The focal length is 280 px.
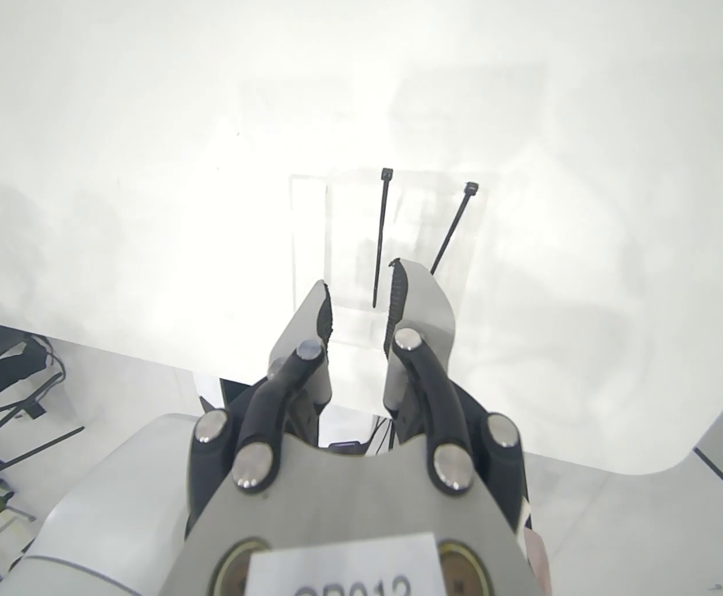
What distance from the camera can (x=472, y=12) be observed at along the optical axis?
112 mm

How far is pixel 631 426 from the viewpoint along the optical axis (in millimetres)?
179

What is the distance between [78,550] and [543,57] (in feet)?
2.018

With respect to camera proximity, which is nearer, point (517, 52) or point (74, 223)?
point (517, 52)

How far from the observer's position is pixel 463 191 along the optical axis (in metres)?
0.144

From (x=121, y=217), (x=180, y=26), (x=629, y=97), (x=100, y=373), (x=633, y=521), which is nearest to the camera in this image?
(x=629, y=97)

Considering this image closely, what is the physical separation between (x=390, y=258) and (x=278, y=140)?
101 mm

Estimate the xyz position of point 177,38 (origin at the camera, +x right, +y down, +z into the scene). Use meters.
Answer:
(-0.110, -0.155, 0.146)

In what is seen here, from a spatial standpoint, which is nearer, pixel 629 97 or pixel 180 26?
pixel 629 97

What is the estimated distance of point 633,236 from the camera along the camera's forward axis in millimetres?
134

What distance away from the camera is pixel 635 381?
0.166 m

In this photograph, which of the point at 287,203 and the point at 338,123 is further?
the point at 287,203

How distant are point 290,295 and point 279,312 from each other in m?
0.020

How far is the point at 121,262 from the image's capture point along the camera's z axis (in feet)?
0.755

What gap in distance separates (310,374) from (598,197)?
0.538 ft

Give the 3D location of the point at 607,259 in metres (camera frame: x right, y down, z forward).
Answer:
(0.135, -0.022, 0.142)

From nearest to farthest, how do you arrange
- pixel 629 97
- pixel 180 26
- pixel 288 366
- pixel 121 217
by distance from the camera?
pixel 288 366 → pixel 629 97 → pixel 180 26 → pixel 121 217

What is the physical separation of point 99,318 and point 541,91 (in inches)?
15.96

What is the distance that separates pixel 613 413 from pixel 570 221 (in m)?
0.138

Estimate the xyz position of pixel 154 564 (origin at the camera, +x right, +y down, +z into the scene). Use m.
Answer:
(-0.243, 0.313, 0.315)

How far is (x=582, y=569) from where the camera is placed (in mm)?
1609

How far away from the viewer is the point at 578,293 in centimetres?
15.3

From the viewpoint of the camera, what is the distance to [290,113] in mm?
148
